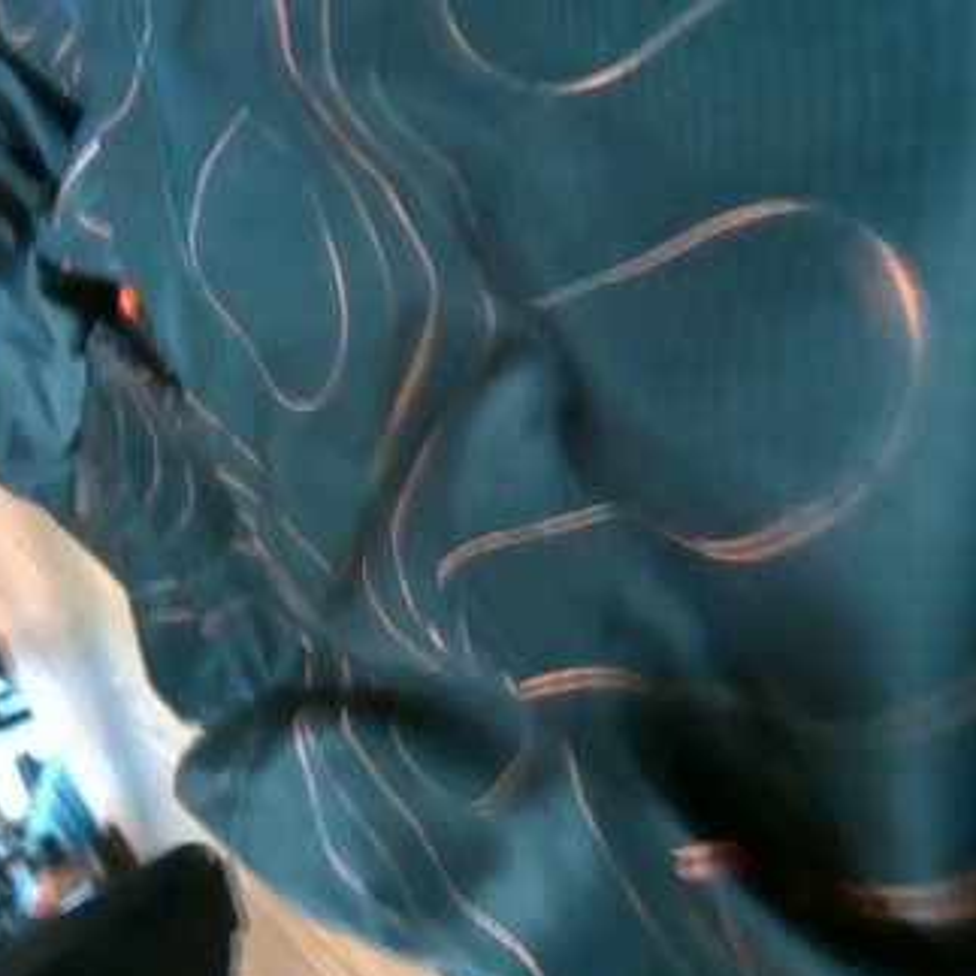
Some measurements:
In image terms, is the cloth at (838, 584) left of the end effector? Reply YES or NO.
NO

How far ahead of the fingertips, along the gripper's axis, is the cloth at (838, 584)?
I'd say 0.8 centimeters.

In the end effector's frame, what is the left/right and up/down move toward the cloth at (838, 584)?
You'd move 1.9 centimeters right and 3.0 centimeters up.

